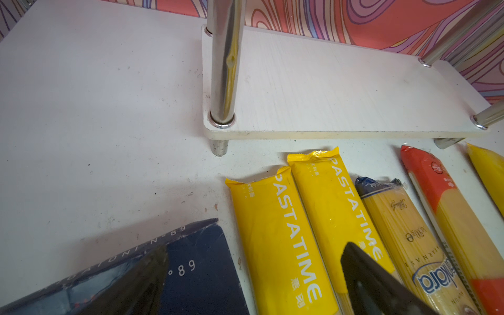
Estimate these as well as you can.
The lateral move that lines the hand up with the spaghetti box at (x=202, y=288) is 3.5 centimetres left.
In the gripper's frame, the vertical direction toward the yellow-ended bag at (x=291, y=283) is down.
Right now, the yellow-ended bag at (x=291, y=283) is 10.8 centimetres from the gripper tips.
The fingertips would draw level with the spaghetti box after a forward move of 1.2 centimetres.
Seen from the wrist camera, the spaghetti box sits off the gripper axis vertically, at 4.9 centimetres down.
